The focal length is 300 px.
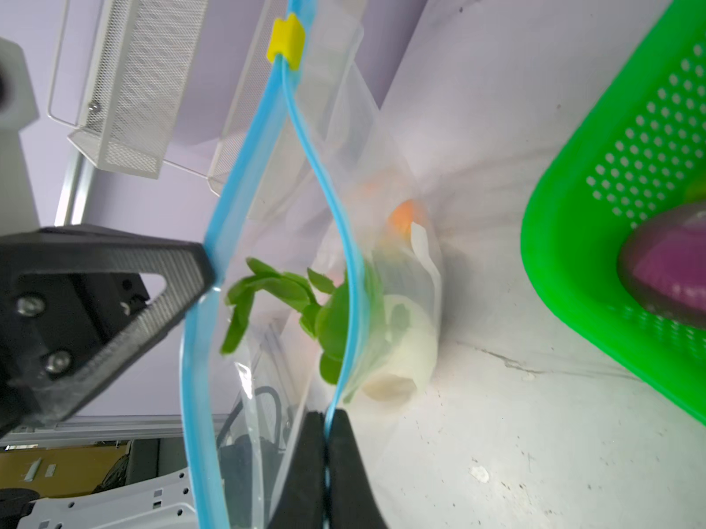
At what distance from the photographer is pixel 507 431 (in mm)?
278

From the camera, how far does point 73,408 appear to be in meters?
0.100

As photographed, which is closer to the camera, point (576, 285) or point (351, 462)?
point (351, 462)

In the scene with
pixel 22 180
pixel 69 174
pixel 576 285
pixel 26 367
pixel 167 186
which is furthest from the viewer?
pixel 167 186

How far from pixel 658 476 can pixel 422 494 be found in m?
0.191

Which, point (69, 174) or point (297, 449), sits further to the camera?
point (69, 174)

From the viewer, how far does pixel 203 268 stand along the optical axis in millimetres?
100

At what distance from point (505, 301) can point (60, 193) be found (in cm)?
58.4

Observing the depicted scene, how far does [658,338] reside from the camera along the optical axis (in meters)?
0.165

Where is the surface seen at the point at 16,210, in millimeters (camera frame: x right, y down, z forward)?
(-148, -22, 115)

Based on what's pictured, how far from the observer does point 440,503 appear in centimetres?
30.6

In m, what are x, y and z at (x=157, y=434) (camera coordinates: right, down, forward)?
(-0.431, 0.350, 0.620)

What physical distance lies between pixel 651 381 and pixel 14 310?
262mm

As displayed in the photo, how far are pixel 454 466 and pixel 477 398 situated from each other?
6.7 cm

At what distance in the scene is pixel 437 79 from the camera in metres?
0.437

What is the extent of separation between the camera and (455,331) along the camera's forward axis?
333 millimetres

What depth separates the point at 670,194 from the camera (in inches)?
8.51
